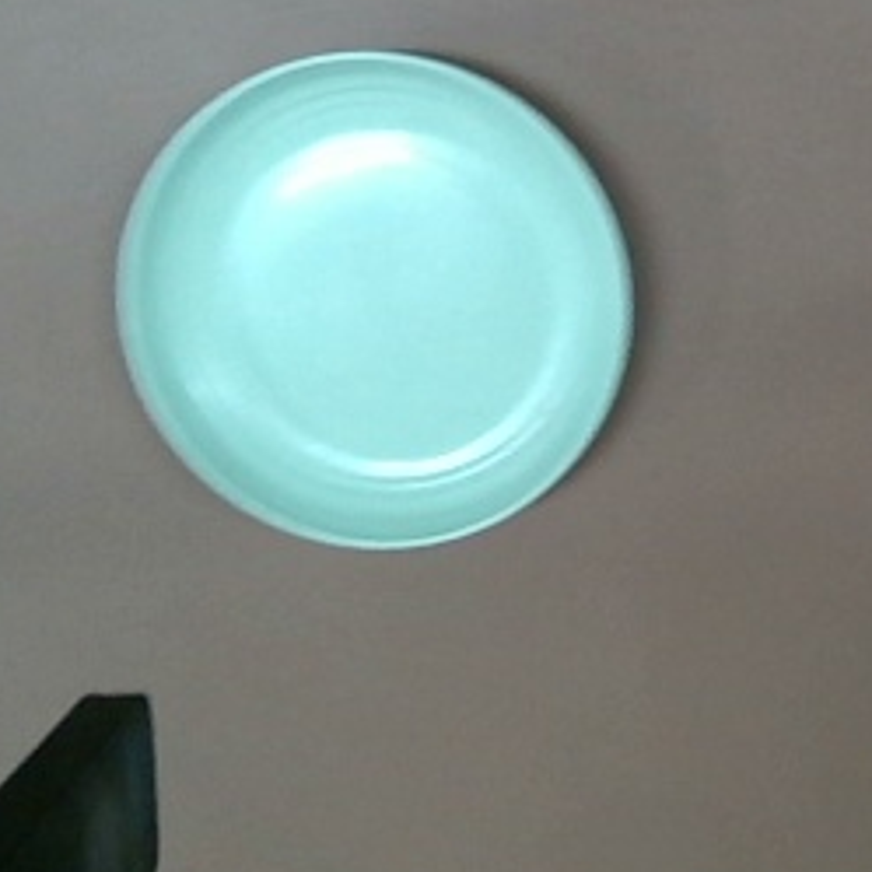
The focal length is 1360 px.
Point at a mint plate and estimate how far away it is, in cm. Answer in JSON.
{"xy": [376, 299], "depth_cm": 55.5}
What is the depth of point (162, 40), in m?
0.544
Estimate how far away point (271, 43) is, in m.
0.543
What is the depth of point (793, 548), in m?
0.575
